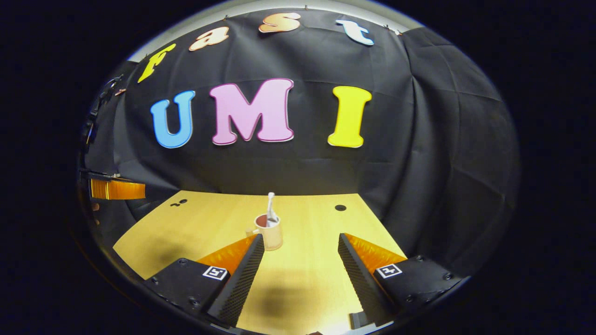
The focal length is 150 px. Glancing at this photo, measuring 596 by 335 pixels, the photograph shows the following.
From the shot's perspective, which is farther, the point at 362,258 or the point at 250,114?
the point at 250,114

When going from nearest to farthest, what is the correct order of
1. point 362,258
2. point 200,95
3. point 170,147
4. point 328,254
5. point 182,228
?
point 362,258 < point 328,254 < point 182,228 < point 200,95 < point 170,147

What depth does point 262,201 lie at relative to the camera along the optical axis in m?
0.726

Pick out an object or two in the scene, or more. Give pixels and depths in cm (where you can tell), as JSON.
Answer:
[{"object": "toothbrush", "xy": [271, 205]}, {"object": "cup", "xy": [269, 232], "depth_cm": 37.6}, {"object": "table", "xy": [303, 289]}]

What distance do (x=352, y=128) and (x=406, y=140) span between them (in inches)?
12.45

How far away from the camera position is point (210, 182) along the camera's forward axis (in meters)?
0.727

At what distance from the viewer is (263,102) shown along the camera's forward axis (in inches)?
21.34

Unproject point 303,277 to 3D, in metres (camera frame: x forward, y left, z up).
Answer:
(0.294, -0.014, -0.307)

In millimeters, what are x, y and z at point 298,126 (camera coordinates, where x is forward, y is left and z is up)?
(599, -3, 215)

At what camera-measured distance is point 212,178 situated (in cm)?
71.3

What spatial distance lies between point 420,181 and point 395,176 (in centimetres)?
15.2

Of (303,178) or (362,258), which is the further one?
(303,178)

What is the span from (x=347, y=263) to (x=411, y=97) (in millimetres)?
880

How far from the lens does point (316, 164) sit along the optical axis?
0.687 meters

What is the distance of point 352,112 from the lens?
1.864 feet

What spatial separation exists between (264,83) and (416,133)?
74.9 cm

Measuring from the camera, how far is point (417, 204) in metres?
0.543

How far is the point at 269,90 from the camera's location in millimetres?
523
